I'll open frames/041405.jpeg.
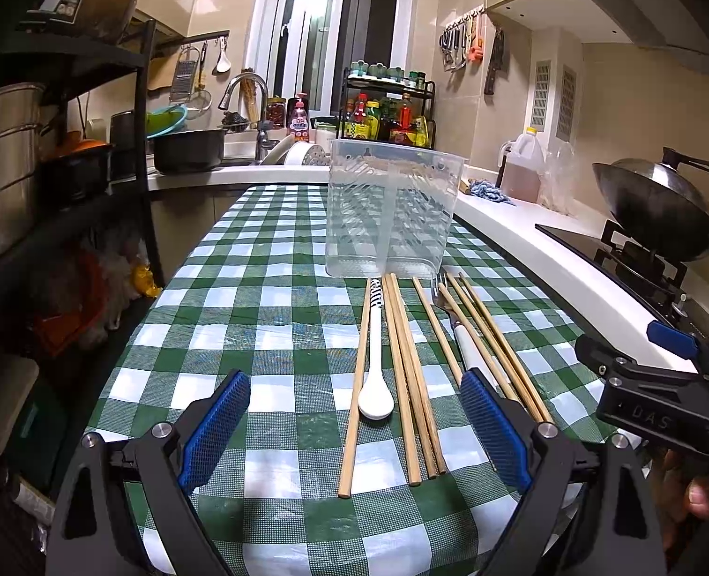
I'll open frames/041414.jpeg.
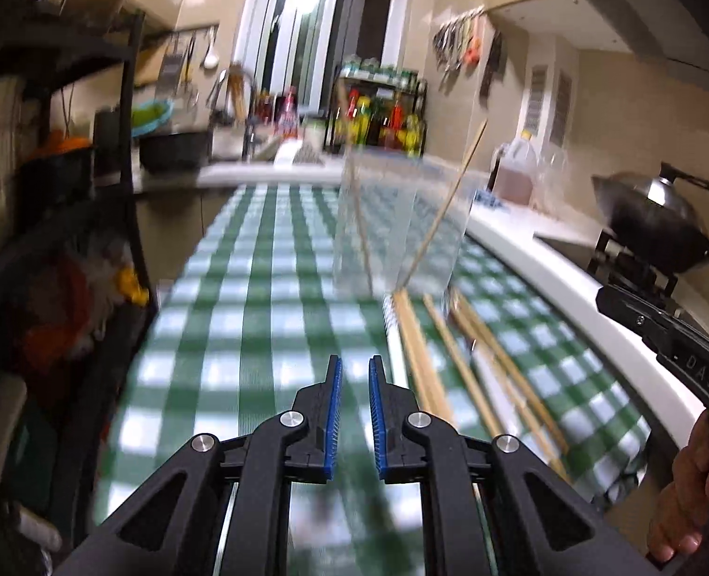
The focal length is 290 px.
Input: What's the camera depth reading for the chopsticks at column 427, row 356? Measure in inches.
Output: 9.6
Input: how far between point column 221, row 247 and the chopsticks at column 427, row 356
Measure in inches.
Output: 12.4
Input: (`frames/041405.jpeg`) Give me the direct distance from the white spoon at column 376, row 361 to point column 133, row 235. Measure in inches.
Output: 33.8
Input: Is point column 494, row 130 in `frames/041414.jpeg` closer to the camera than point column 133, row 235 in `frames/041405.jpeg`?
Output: nope
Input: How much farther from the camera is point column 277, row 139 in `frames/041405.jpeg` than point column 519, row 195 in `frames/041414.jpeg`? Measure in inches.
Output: 10.0
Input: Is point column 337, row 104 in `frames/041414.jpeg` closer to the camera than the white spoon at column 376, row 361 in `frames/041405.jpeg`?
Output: nope
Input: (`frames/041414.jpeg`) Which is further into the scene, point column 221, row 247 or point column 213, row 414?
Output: point column 221, row 247
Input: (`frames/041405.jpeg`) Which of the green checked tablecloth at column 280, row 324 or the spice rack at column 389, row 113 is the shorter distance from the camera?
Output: green checked tablecloth
